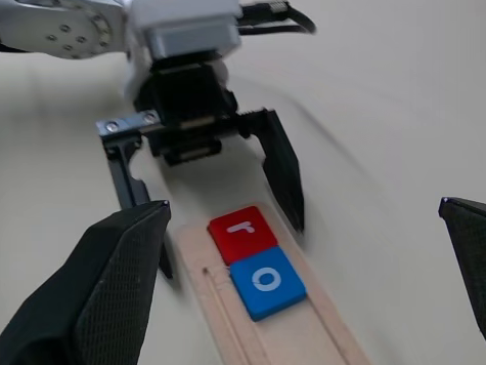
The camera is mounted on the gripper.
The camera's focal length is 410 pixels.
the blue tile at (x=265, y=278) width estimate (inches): 1.2
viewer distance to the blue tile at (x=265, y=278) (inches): 8.0
